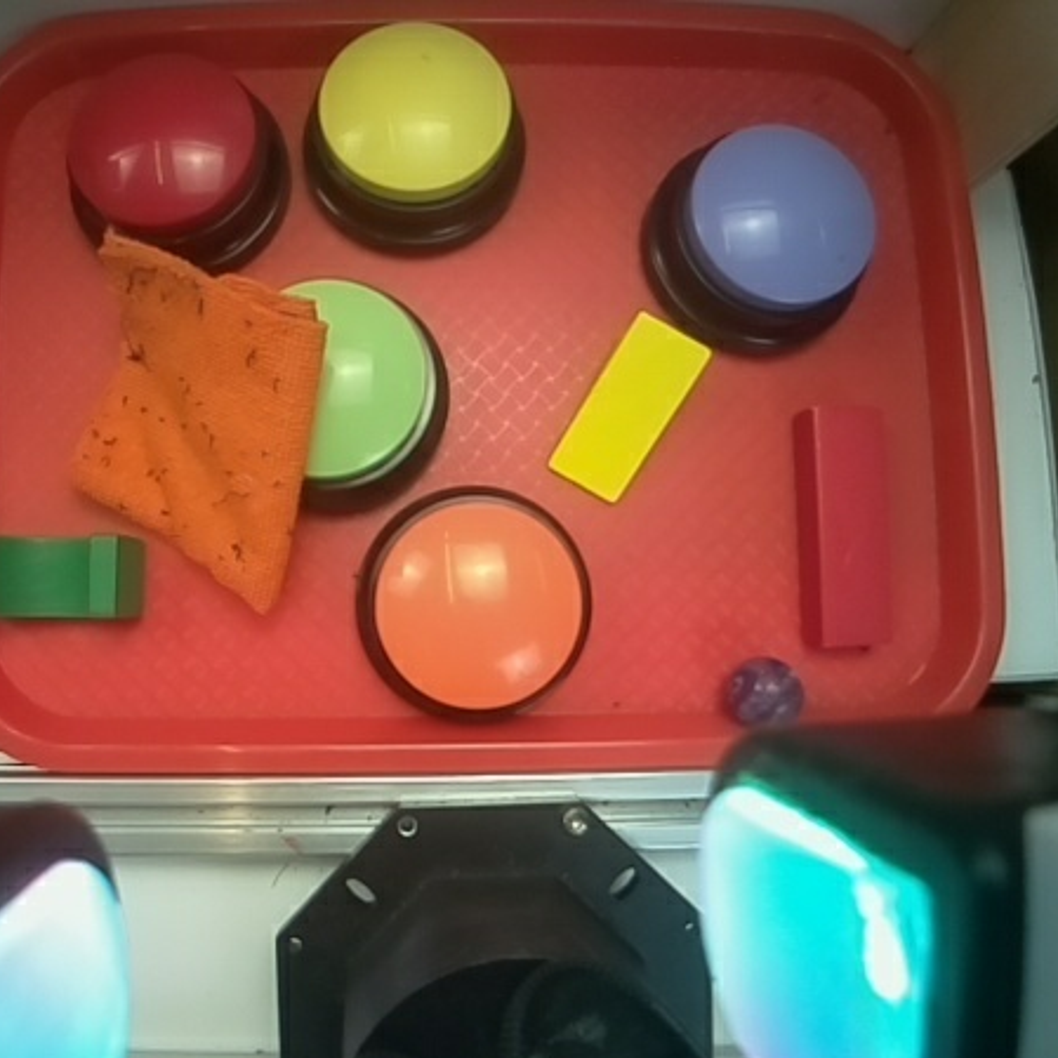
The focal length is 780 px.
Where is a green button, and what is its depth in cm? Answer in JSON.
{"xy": [371, 382], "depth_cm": 27.0}
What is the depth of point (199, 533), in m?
0.277
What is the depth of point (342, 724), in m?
0.294
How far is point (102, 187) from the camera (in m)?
0.276
